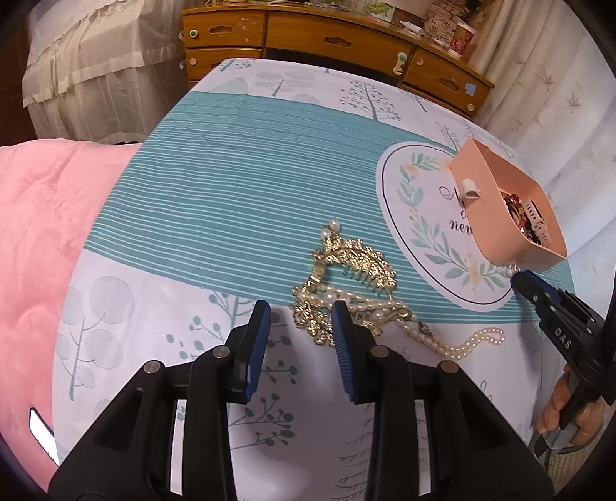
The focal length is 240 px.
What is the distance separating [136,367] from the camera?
103mm

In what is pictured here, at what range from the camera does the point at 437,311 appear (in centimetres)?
14.8

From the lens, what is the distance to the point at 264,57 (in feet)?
2.14

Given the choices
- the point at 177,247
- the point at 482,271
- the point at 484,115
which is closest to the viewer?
the point at 177,247

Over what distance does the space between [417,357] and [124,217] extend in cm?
23.7

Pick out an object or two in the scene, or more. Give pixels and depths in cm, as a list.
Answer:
- pink plastic tray (477,200): 18.4 cm

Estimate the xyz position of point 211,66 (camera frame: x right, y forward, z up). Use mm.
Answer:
(-354, 680, 680)

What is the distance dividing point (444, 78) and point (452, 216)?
75.5cm

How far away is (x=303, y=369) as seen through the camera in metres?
0.12

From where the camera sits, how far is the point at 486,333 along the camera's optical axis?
0.14 m

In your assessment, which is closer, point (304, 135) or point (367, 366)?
point (367, 366)

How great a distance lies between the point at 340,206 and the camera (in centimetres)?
17.8

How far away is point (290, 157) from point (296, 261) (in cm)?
9.7

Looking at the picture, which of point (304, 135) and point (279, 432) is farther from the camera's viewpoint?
point (304, 135)

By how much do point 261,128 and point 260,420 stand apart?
0.24 metres

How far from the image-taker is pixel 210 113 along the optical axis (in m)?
0.22

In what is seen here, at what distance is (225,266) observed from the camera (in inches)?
5.67

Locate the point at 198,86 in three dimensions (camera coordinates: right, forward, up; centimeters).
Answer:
(-14.0, 24.7, 21.0)
